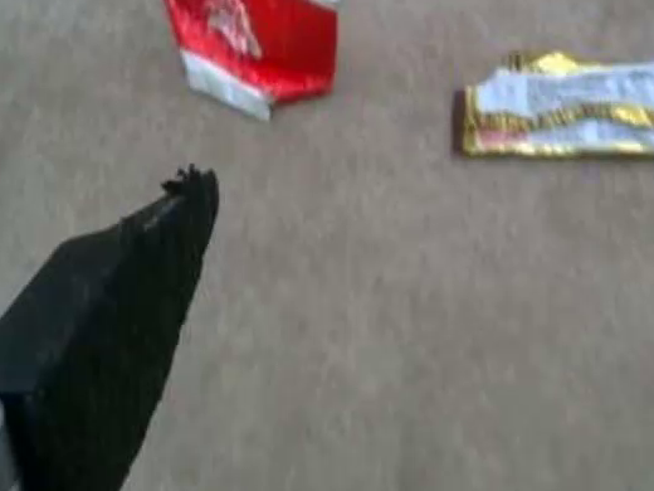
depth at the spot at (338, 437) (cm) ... 30.5
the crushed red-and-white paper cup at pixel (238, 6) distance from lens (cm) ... 40.9
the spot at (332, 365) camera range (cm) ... 32.6
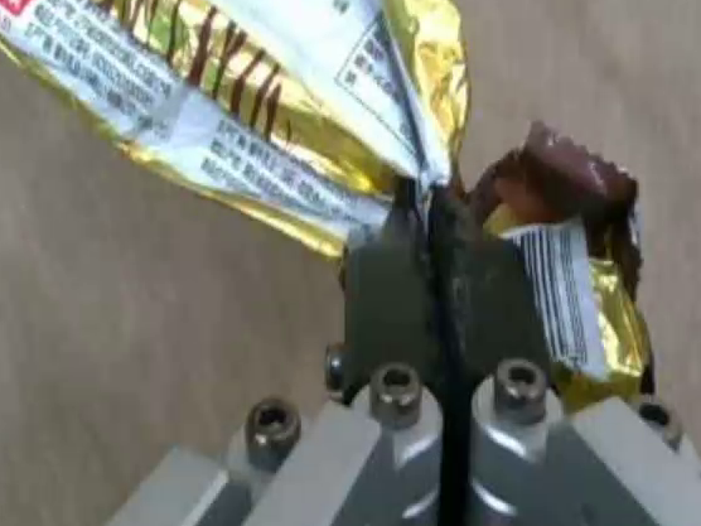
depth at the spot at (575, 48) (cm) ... 36.1
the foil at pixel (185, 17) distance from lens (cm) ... 12.5
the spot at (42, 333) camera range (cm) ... 22.6
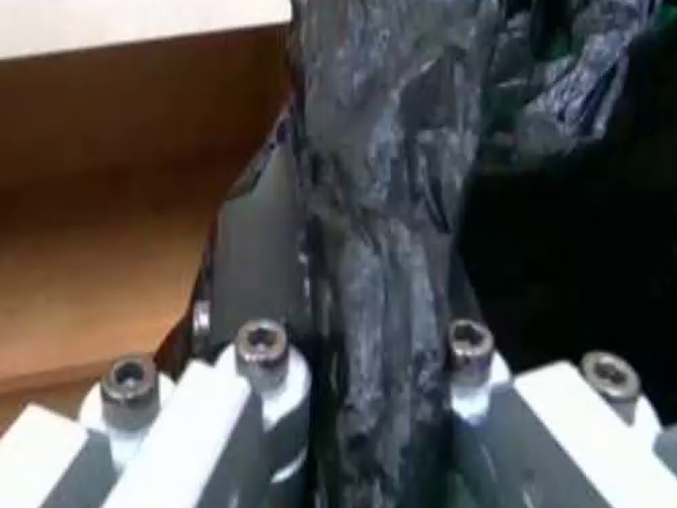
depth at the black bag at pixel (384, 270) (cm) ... 10.2
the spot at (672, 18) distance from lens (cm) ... 18.7
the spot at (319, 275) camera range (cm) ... 10.6
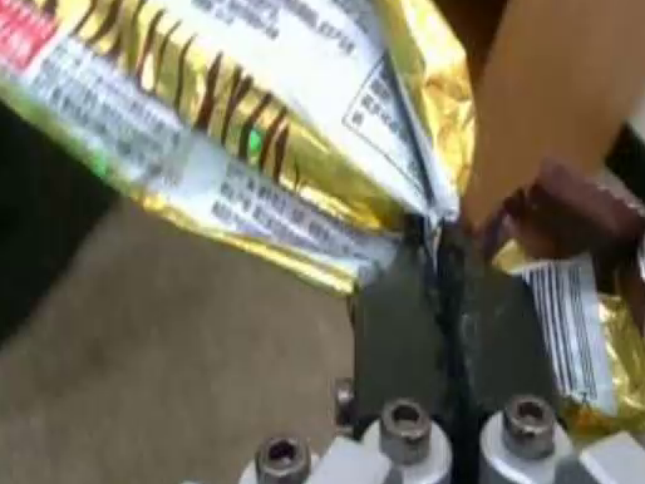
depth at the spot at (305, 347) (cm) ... 51.7
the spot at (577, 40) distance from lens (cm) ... 53.8
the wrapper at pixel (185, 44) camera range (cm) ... 12.5
